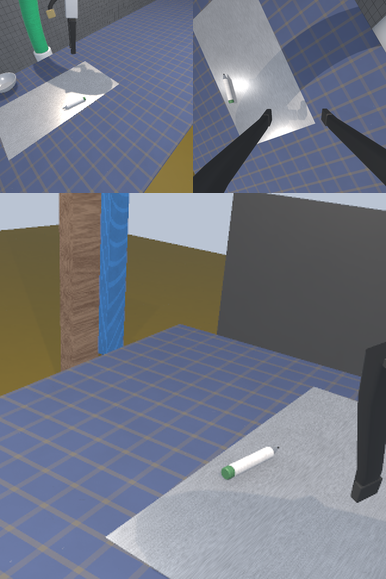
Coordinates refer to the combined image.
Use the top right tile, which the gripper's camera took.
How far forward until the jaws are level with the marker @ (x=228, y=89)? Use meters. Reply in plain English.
The fingertips would draw level with the marker @ (x=228, y=89) after a forward move of 0.121 m.
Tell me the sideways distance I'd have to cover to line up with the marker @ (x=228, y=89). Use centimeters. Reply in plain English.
The sideways correction needed to align the end effector with the marker @ (x=228, y=89) is 18.5 cm to the left.
